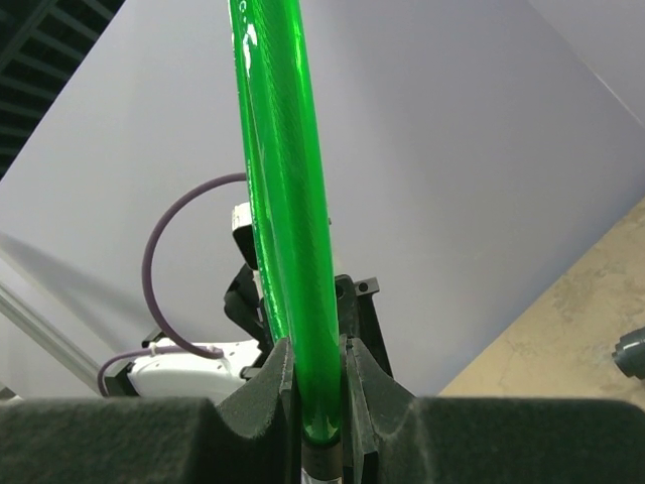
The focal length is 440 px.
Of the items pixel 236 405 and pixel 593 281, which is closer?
pixel 236 405

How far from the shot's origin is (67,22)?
2385 mm

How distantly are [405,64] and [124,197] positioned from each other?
59.1 centimetres

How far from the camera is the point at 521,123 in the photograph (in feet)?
2.52

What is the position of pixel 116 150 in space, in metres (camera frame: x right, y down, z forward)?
(-0.401, -0.177, 0.855)

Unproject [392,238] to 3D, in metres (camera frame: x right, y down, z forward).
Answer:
(0.131, -0.007, 0.817)

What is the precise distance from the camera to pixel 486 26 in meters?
0.75

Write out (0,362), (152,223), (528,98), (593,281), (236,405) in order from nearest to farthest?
(236,405), (593,281), (528,98), (152,223), (0,362)

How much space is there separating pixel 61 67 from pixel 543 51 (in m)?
2.73

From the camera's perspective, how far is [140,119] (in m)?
0.84

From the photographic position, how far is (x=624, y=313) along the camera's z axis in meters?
0.58

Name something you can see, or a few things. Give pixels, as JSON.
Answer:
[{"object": "green cable", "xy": [282, 151]}]

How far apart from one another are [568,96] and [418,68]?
0.27 m

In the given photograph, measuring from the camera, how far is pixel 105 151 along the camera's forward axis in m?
0.86

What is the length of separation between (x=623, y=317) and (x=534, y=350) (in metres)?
0.14

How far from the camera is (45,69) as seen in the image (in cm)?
246.0

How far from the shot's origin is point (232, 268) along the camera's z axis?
2.837ft

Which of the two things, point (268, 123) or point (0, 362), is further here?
point (0, 362)
